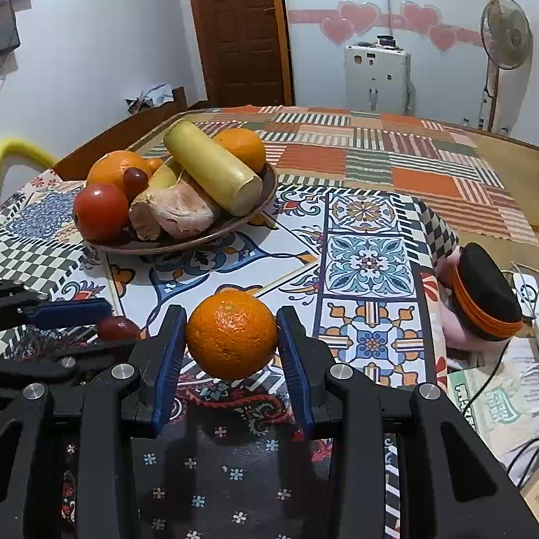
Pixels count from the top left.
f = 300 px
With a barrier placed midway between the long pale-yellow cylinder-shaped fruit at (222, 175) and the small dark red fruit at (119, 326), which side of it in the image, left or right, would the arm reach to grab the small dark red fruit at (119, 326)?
Left.
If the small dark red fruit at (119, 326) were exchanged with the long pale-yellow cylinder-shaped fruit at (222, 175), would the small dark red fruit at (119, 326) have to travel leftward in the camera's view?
No.
